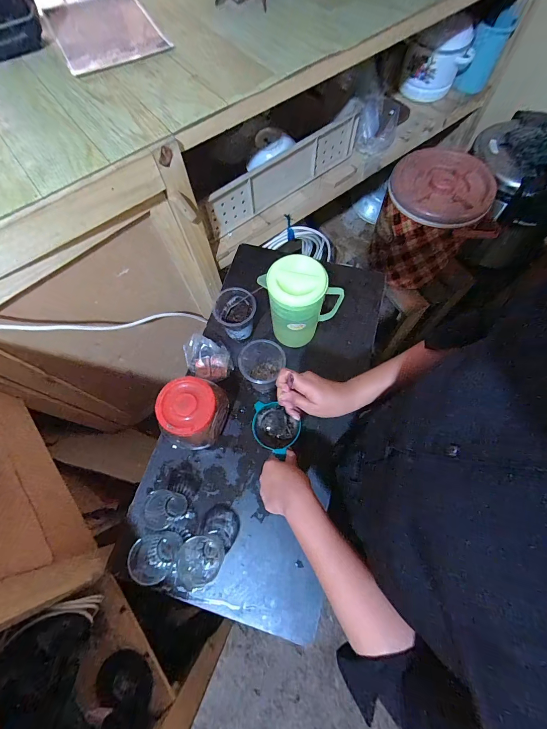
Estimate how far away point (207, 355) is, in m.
0.681
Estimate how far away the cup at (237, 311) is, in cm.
68.4
